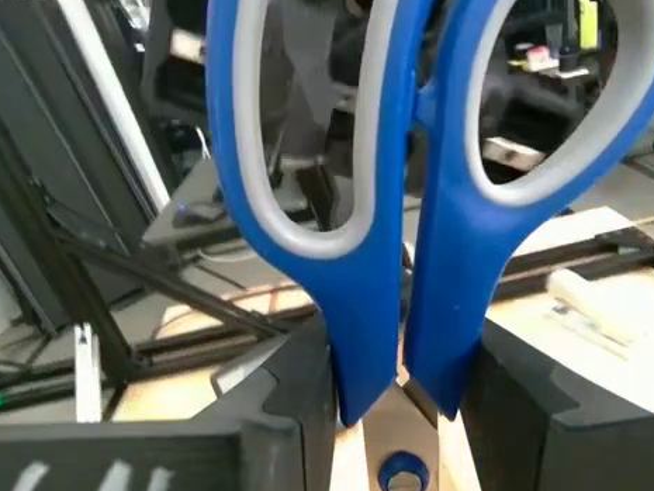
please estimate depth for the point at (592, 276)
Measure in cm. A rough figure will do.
58 centimetres

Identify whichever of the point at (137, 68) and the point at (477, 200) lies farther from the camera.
The point at (137, 68)

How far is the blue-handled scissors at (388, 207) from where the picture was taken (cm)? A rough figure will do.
7 centimetres

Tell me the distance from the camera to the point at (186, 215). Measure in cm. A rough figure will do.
96 centimetres

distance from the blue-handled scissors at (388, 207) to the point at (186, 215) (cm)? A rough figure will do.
93 centimetres

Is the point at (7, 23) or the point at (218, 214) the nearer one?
The point at (218, 214)

